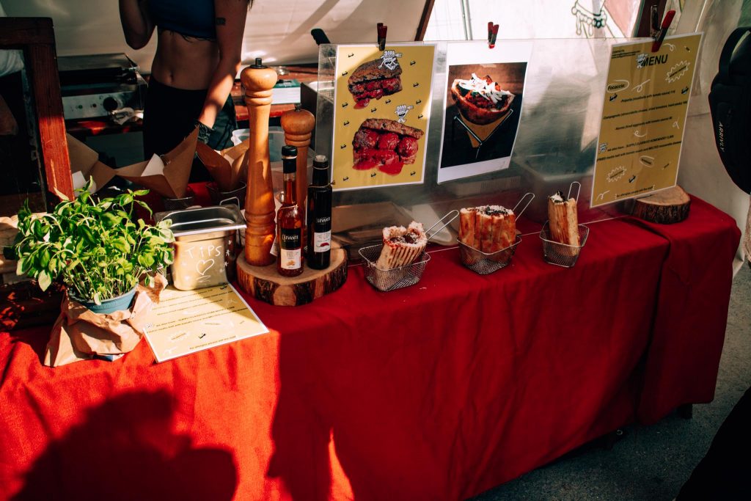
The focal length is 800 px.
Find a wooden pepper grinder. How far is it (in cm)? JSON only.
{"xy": [258, 166], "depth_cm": 154.3}
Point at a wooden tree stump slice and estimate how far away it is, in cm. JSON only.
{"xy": [292, 285], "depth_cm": 156.9}
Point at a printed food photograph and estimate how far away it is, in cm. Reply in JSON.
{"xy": [381, 115], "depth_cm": 164.7}
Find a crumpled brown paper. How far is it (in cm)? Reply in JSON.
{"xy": [100, 328], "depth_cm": 140.0}
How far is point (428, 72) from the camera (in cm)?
165.3
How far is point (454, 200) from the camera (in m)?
1.849
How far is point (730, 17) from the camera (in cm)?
208.3
